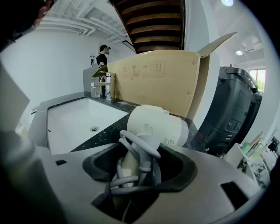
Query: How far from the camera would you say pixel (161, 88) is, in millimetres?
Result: It's about 281 mm away.
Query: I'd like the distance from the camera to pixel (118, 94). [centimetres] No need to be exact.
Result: It's 43 cm away.
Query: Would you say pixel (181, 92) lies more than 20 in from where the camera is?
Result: no
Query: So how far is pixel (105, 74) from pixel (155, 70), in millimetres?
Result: Just about 568 mm.
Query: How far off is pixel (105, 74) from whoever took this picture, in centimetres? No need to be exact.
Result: I'd estimate 58 cm.
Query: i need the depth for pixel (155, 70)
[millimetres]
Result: That's 259 mm.
